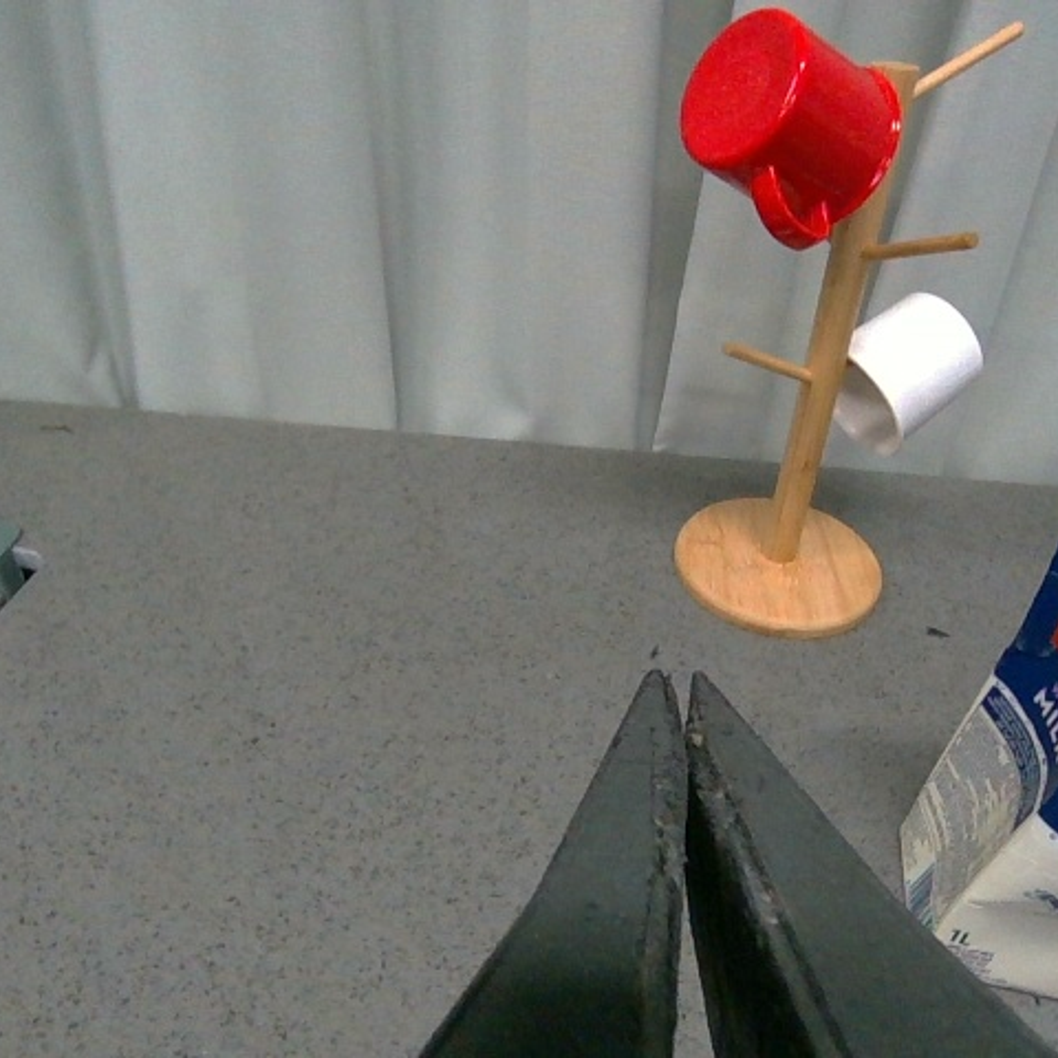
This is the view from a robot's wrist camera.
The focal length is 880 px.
- To reach where the mug rack at (772,563) sits, must the red cup at (796,122) move closer to the camera or farther from the camera?
a. closer
b. farther
- b
- Does the red cup at (796,122) measure narrower than 10cm?
a. No
b. Yes
- b
- Up or down: where is the mug rack at (772,563) in the image relative to the red cup at (796,122)?
a. down
b. up
- a
- Move the red cup at (796,122), not the camera: which way, horizontally, gets it centred in the image?
a. left
b. right
- a
